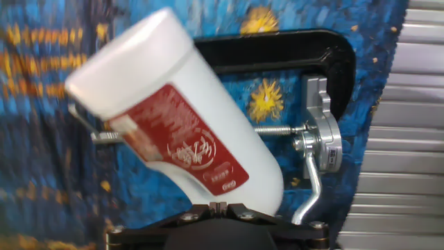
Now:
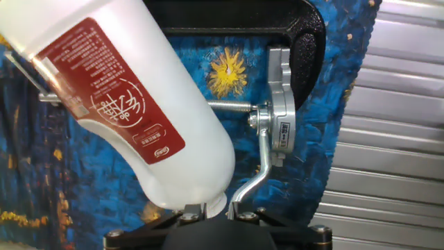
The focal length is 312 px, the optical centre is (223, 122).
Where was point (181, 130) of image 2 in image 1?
[245, 165]
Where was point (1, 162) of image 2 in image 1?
[49, 197]
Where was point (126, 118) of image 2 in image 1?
[199, 160]
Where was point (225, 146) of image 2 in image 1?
[279, 171]
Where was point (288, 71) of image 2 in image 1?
[328, 99]
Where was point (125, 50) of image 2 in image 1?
[199, 104]
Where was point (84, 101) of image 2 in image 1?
[160, 148]
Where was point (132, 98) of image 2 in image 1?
[205, 143]
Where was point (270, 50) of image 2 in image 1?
[308, 80]
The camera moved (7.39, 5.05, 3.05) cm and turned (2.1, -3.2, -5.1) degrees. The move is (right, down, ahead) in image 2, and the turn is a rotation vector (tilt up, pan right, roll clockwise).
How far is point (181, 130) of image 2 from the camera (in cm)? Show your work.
Same point in image 1: (245, 165)
Lens distortion: small
Corrected for the turn = (245, 165) rotated by (-2.1, 3.2, 5.1) degrees = (258, 180)
Shift in x = 258 − 181 = 77 px
Pixels from centre = 258 − 223 = 35 px
Depth = (focal length × move right − pixels from centre × move ahead) ÷ shift = (312 × 7.39 − 35 × 3.05) ÷ 77 = (2305.68 − 106.75) ÷ 77 = 2198.93 ÷ 77 = 28.6 cm
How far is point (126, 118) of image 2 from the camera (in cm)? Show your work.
Same point in image 1: (199, 160)
Lens distortion: small
Corrected for the turn = (199, 160) rotated by (-2.1, 3.2, 5.1) degrees = (213, 170)
Shift in x = 213 − 126 = 87 px
Pixels from centre = 213 − 223 = -10 px
Depth = (focal length × move right − pixels from centre × move ahead) ÷ shift = (312 × 7.39 − (-10) × 3.05) ÷ 87 = (2305.68 − (-30.5)) ÷ 87 = 2336.18 ÷ 87 = 26.9 cm
